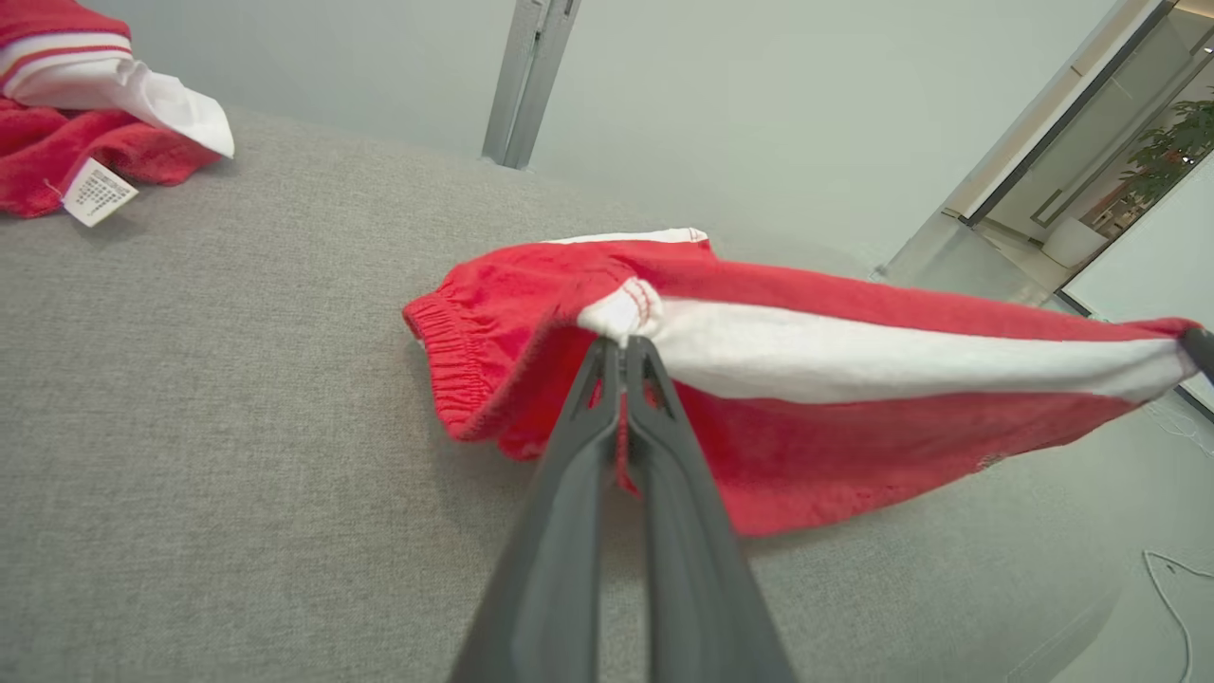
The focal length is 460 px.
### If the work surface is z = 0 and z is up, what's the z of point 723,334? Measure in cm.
13.4

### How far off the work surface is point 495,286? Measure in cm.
4.6

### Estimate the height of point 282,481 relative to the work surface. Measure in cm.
0.0

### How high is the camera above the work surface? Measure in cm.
19.5

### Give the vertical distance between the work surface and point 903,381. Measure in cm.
13.5

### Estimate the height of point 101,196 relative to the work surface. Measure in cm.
1.6

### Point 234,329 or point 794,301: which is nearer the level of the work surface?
point 234,329

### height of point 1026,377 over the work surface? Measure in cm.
14.5

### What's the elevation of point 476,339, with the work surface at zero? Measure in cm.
4.1

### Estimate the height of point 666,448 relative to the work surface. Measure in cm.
14.0

